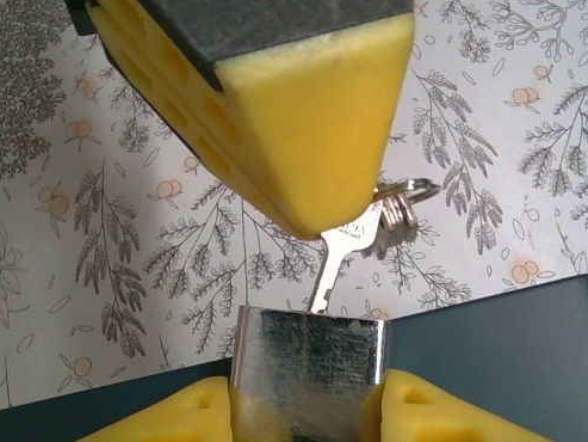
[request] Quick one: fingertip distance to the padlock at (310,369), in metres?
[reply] 0.012 metres
